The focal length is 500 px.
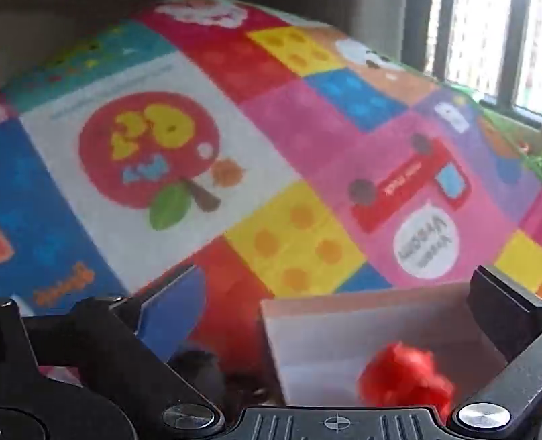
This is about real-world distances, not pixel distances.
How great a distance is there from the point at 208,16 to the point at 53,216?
33.8 centimetres

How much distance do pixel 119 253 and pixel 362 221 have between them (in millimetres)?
227

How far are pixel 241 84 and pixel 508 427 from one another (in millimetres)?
488

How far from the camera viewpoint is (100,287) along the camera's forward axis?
0.373m

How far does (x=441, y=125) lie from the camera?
562 millimetres

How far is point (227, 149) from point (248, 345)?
18.3 centimetres

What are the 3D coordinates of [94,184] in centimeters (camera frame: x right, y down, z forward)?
(-15.2, -2.7, 41.4)

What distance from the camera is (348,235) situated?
1.527 ft

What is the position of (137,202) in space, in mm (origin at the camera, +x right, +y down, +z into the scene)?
(-114, -12, 419)

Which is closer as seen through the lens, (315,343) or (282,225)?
(315,343)

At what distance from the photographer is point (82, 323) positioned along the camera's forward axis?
0.094 metres

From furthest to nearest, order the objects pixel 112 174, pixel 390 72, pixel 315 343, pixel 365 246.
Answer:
pixel 390 72 → pixel 365 246 → pixel 112 174 → pixel 315 343

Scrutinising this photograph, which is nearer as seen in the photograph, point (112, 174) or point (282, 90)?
point (112, 174)

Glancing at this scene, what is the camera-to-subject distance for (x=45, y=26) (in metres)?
0.945

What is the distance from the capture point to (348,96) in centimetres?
55.5

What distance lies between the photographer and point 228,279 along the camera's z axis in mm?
414

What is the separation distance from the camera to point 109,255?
1.276 feet

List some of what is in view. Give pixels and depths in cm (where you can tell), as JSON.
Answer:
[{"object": "pink box", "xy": [334, 331], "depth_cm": 36.7}, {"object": "red toy", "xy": [404, 381]}]
